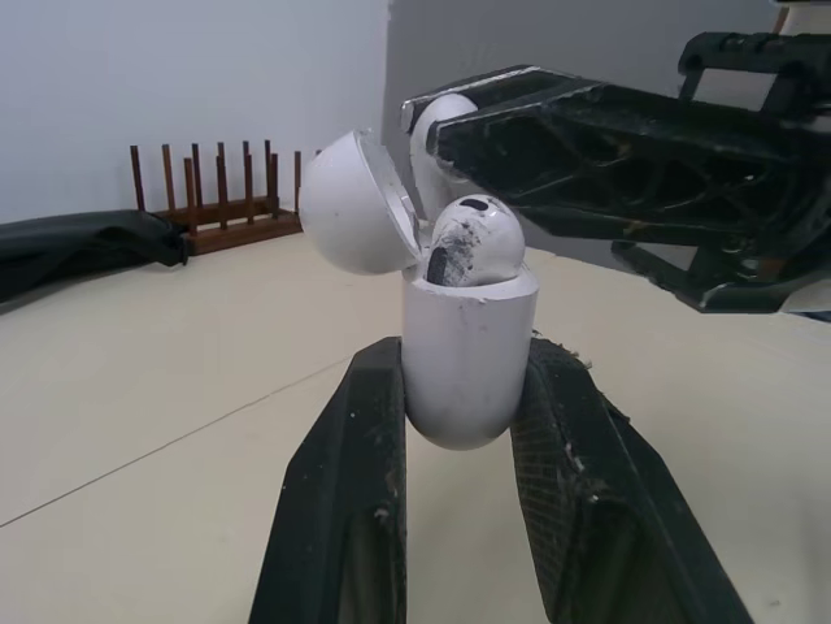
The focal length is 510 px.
<question>Looking at this photo, what's the depth of the earbud at (477, 250)? In cm, please.</question>
<answer>Around 7.1cm.</answer>
<question>Not the length, the width: how wide is the earbud at (477, 250)? In cm, please.</question>
<answer>It measures about 1.3cm.</answer>
